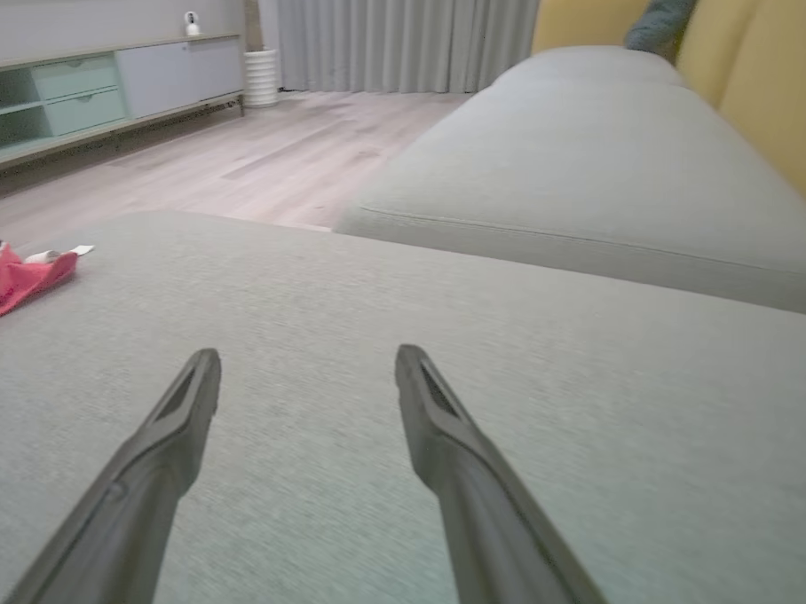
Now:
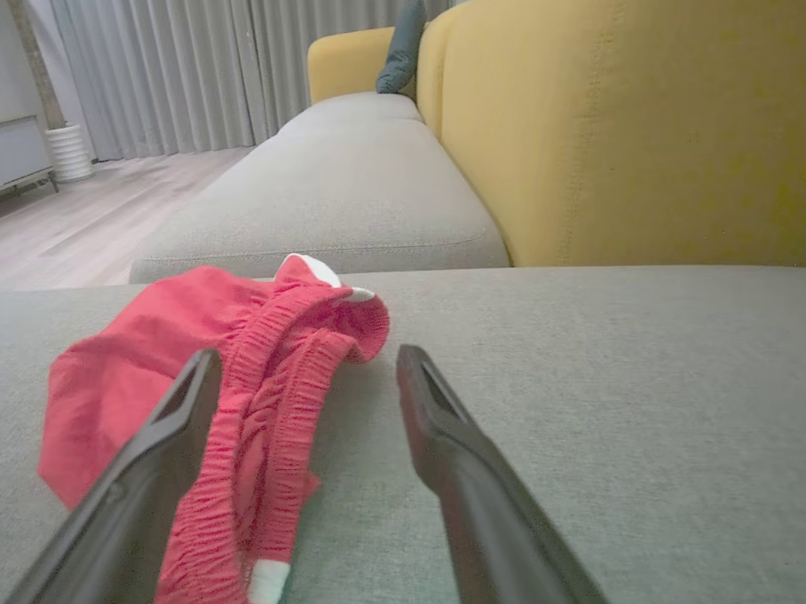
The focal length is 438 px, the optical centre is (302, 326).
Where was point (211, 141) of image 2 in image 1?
[401, 83]
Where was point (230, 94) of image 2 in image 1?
[435, 32]
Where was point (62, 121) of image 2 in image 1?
[260, 44]
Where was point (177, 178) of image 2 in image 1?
[360, 119]
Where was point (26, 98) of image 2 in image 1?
[232, 17]
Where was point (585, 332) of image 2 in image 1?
out of view
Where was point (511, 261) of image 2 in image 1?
out of view
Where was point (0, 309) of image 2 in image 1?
[224, 238]
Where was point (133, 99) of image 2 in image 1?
[331, 29]
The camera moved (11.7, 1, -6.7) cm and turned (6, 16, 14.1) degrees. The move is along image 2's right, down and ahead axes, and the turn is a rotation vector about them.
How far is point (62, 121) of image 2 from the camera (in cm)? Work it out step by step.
In image 1: (260, 44)
Lens distortion: small
With the camera's turn undone = (260, 44) rotated by (-6, -16, -14.1) degrees = (71, 117)
Disparity in x = 71 - 62 = 9 px, too small to triangulate
Estimated depth ≈ 316.0 cm
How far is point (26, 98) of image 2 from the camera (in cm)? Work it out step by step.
In image 1: (232, 17)
Lens distortion: small
With the camera's turn undone = (232, 17) rotated by (-6, -16, -14.1) degrees = (33, 94)
Disparity in x = 33 - 26 = 7 px, too small to triangulate
Estimated depth ≈ 301.7 cm
